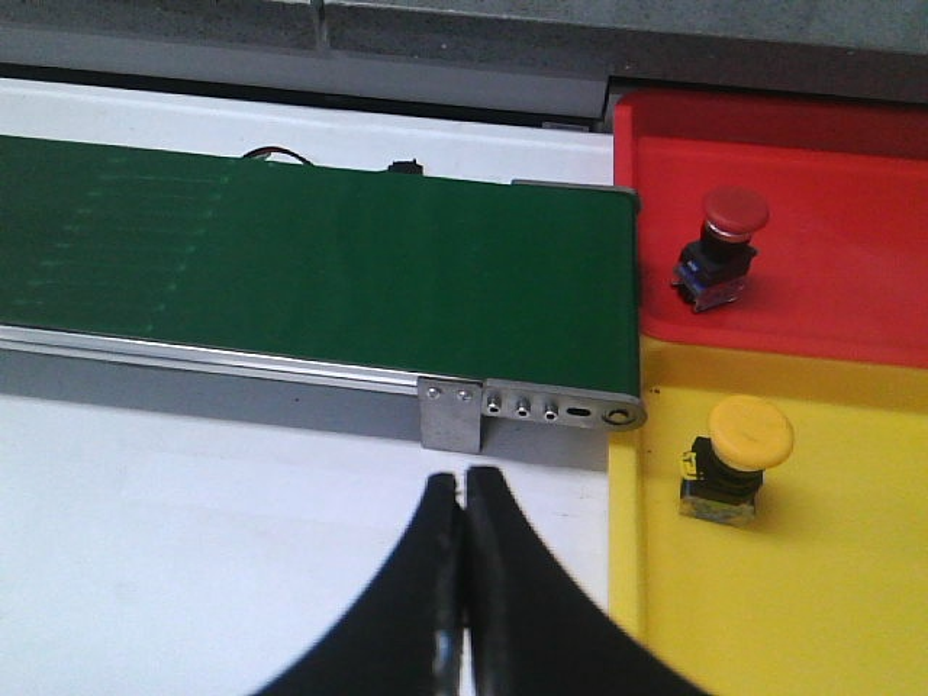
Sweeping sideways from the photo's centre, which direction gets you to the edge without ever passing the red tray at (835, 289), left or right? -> left
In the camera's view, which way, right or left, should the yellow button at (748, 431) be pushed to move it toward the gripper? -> left
